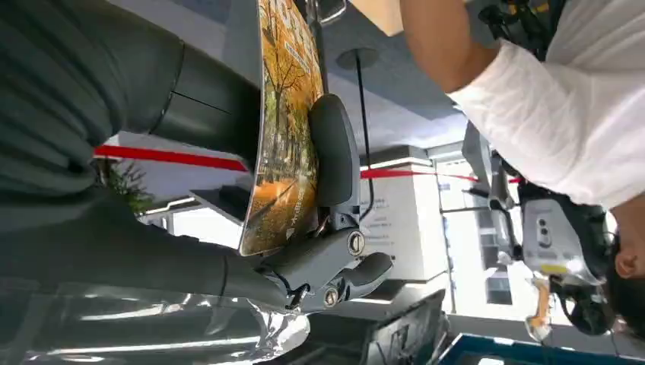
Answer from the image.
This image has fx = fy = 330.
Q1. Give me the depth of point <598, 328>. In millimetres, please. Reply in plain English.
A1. Looking through the camera, point <598, 328> is about 1463 millimetres away.

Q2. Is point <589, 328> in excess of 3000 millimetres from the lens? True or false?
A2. False.

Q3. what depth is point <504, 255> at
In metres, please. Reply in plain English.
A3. From the lens, point <504, 255> is about 1.791 metres away.

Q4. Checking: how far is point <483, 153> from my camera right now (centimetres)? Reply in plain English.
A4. The range from the camera to point <483, 153> is 325.2 centimetres.

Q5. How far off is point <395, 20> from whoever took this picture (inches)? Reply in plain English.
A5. Point <395, 20> appears at a camera distance of 21.3 inches.

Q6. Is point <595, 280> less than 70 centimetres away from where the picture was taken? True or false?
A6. False.

